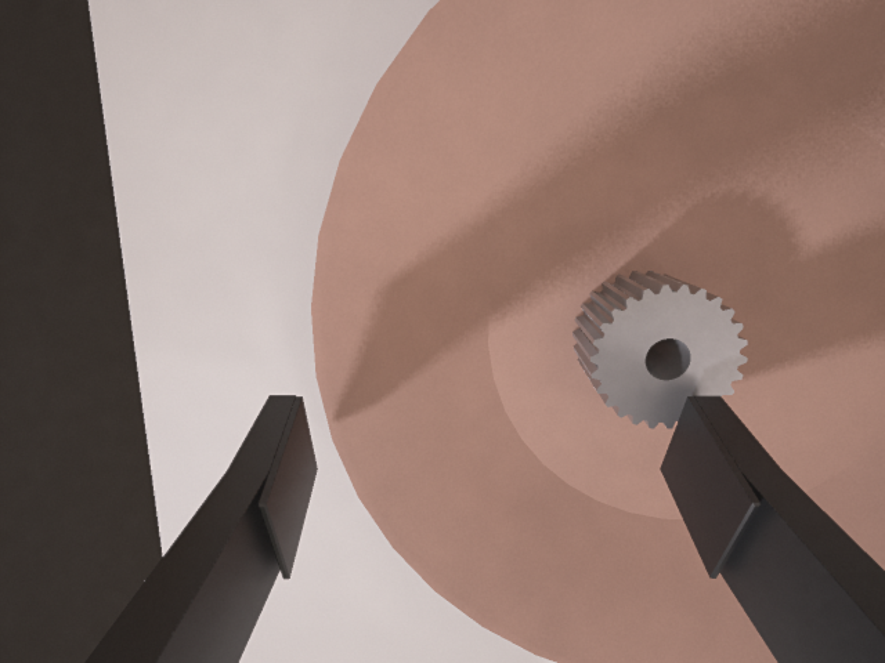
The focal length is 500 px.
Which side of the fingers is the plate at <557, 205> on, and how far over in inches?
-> right by 0.7 in
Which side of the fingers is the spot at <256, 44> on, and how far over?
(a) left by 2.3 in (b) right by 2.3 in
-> a
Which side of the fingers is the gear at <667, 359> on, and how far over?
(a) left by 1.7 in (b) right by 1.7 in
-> b
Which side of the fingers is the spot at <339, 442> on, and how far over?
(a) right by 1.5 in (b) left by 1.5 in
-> b
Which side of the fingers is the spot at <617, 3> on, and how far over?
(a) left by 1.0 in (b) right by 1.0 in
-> b
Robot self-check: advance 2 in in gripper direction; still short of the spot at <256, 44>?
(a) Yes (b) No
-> a
